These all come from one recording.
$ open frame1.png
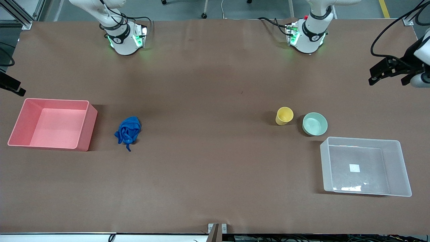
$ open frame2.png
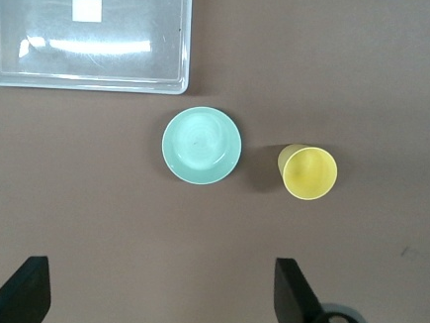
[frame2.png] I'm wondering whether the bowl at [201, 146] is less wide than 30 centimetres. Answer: Yes.
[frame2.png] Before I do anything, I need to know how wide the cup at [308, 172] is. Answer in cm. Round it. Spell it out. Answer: Nine centimetres.
